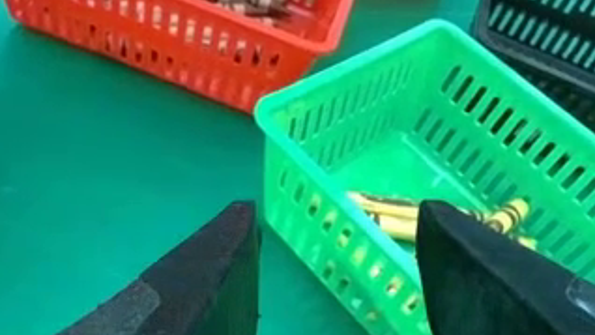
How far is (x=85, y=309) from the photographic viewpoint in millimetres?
201

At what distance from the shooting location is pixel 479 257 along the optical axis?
0.270 ft

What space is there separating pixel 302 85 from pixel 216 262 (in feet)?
0.44

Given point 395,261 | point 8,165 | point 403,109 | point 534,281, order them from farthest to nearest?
point 403,109, point 8,165, point 395,261, point 534,281

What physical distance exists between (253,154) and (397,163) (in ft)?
0.22

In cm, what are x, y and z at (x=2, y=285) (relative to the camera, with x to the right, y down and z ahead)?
(-9.6, 3.8, 19.8)

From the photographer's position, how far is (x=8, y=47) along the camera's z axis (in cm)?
25.8

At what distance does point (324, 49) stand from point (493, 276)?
0.16m

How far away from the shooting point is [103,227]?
8.73 inches

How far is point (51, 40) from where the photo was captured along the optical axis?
26.7 cm

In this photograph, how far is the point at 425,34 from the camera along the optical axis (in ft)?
0.81

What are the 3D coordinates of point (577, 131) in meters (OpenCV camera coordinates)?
(0.109, -0.014, 0.238)

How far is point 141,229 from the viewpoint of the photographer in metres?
0.23

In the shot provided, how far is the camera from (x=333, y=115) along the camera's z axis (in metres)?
0.23

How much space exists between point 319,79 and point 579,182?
0.12 meters

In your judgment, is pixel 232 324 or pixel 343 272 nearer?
pixel 232 324

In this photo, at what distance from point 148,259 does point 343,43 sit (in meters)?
0.16

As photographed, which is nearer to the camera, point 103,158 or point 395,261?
point 395,261

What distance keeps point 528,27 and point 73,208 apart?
280mm

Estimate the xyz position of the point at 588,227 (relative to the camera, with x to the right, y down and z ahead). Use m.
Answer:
(0.118, 0.024, 0.251)

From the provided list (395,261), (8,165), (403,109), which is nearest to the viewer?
(395,261)

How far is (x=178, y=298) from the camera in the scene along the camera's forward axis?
0.07 m

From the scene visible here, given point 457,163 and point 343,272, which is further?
point 457,163
